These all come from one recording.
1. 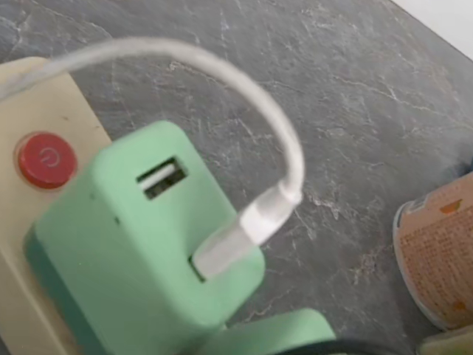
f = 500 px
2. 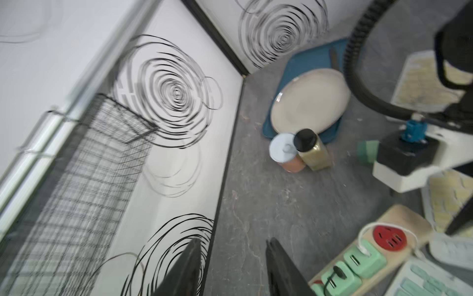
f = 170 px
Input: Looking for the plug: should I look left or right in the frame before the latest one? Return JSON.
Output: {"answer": "left"}
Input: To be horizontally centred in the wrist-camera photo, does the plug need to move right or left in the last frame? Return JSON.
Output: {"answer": "left"}
